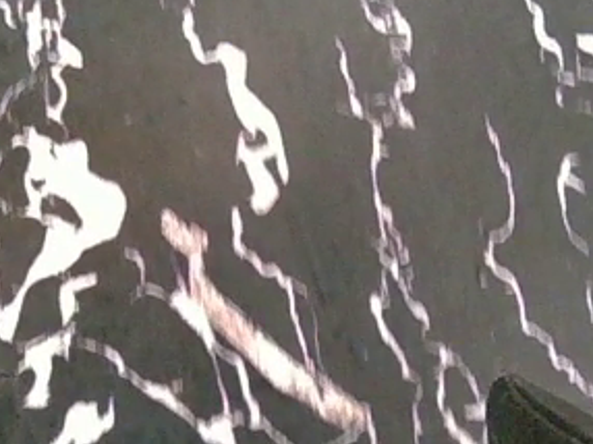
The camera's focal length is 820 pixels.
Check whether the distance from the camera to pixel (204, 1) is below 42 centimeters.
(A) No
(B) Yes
B
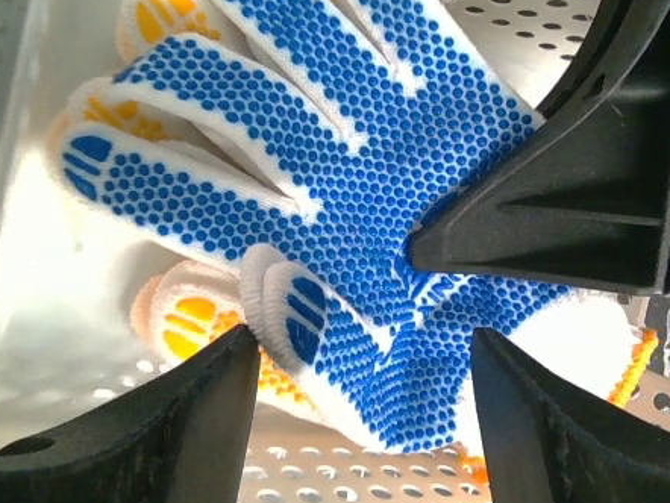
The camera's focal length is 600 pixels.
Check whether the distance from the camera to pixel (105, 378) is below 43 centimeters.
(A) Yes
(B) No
A
